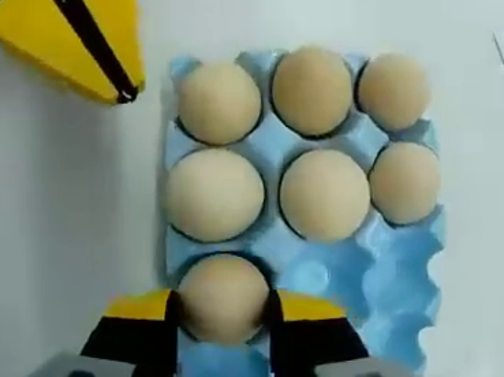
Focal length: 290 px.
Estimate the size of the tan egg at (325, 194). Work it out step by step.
True size ~ 3.8 cm
Edge pixels: (325, 150), (325, 241)
Size in pixels = 241 - 150 = 91 px
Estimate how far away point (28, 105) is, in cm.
17.5
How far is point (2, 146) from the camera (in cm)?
17.0
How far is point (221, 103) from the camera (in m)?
0.122
